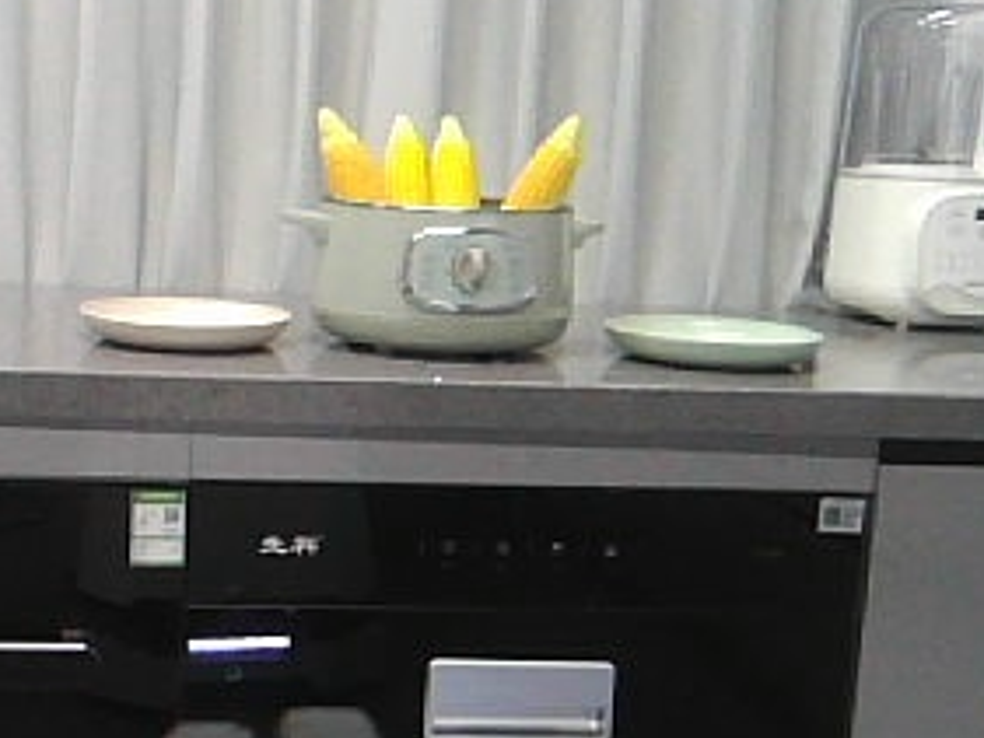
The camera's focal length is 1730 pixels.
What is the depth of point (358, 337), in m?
1.56
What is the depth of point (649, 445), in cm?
145.9
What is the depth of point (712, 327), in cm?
167.6
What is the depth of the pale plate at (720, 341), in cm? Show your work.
True size ≈ 18.1 cm
Edge pixels: (606, 332), (812, 349)
Apparent size = sqrt((812 - 606)^2 + (349 - 332)^2) = 207 px
Distance from the camera = focal length * true size / apparent size = 1730 * 18.1 / 207 = 151.3 cm
